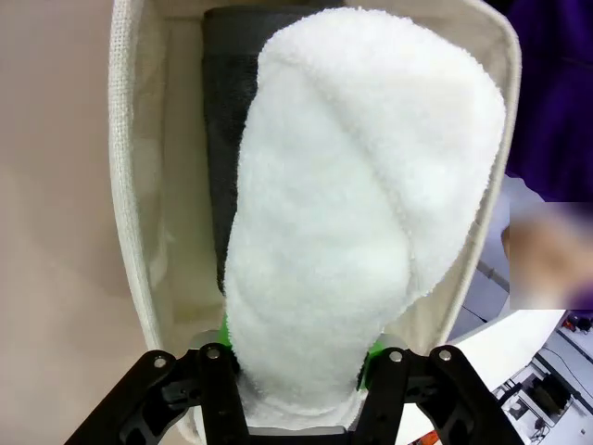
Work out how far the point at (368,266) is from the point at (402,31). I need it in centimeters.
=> 6.3 centimeters.
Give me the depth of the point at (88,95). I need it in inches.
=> 7.1 inches.
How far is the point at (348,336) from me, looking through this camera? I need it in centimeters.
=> 10.1 centimeters.
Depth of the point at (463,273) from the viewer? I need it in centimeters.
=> 23.3 centimeters.
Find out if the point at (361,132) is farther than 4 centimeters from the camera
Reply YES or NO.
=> YES.
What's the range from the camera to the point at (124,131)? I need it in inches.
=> 4.0 inches.
